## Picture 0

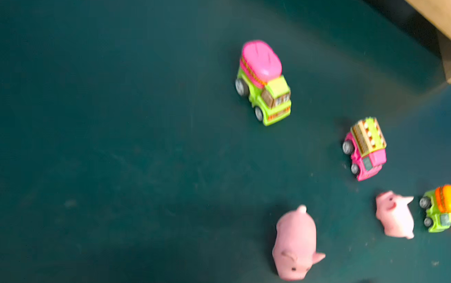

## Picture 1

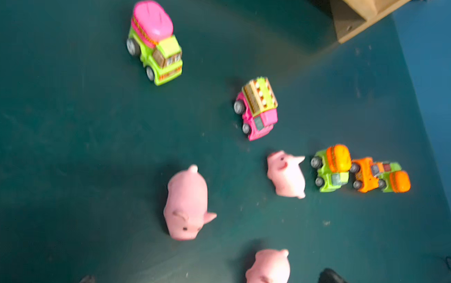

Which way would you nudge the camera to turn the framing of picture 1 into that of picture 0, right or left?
left
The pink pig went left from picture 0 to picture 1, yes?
yes
